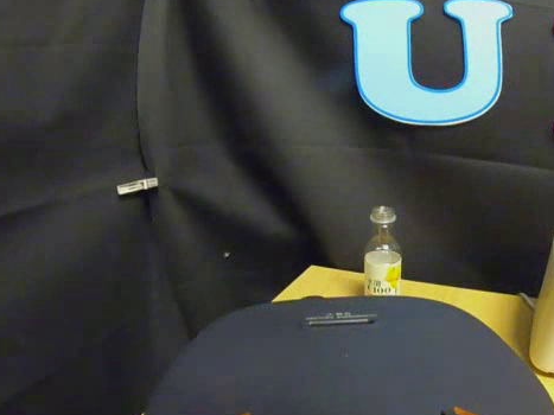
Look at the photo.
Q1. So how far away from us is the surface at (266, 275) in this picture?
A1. That's 92.1 centimetres.

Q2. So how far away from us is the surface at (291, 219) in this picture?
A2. That's 85.4 centimetres.

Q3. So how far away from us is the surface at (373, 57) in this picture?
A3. That's 70.5 centimetres.

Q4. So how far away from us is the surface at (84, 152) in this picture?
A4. That's 77.9 centimetres.

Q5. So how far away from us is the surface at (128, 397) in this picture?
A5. That's 80.5 centimetres.

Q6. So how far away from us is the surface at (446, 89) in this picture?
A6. That's 66.1 centimetres.

